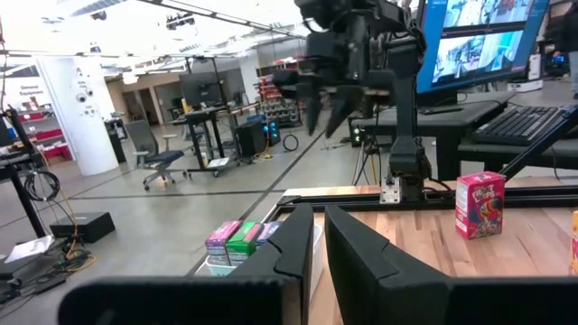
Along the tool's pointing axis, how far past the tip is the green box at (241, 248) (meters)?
0.31 meters
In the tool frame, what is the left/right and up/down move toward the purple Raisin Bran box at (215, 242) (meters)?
0.14 meters to the left, 0.23 meters down
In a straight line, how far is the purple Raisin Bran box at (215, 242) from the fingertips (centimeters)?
42 centimeters
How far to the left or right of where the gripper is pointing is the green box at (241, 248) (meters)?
0.09 meters to the left
